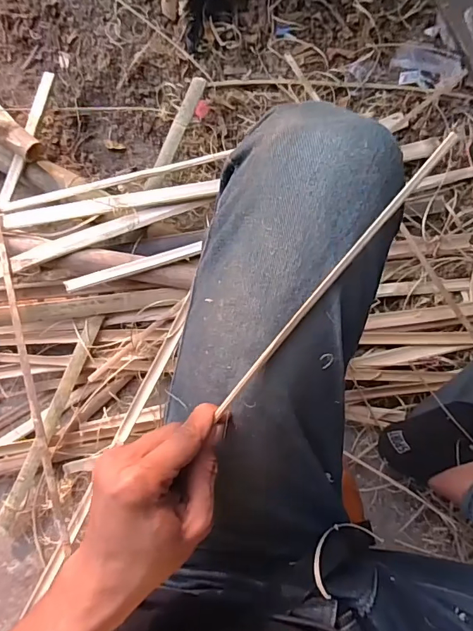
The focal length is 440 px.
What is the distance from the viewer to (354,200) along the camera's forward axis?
10.60 inches

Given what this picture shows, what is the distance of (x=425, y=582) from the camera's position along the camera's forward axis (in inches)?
17.71

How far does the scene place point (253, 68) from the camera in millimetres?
794

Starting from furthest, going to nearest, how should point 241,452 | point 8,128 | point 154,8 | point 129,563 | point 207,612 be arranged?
1. point 154,8
2. point 8,128
3. point 207,612
4. point 241,452
5. point 129,563

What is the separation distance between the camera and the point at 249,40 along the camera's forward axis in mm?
775

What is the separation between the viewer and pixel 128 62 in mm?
823

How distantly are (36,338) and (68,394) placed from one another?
0.350 ft

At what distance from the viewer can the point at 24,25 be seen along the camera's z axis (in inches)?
33.44

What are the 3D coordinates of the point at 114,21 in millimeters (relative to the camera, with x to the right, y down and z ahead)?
(-229, -551, 821)

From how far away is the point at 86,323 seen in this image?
0.74 m

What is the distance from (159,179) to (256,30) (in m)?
0.32

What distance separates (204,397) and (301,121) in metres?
0.20

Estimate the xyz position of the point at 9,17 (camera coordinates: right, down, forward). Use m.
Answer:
(-0.438, -0.577, 0.847)

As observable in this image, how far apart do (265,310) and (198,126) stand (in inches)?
24.93

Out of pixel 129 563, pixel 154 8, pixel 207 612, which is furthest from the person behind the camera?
pixel 154 8

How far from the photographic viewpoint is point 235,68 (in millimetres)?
797

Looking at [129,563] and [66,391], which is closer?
[129,563]

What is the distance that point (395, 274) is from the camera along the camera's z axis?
76.8cm

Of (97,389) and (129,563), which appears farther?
(97,389)

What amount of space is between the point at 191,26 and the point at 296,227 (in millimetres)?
701

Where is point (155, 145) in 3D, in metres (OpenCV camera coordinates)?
(-0.154, -0.321, 0.829)

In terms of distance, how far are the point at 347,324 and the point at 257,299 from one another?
66 mm

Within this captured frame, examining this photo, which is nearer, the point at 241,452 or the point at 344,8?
the point at 241,452
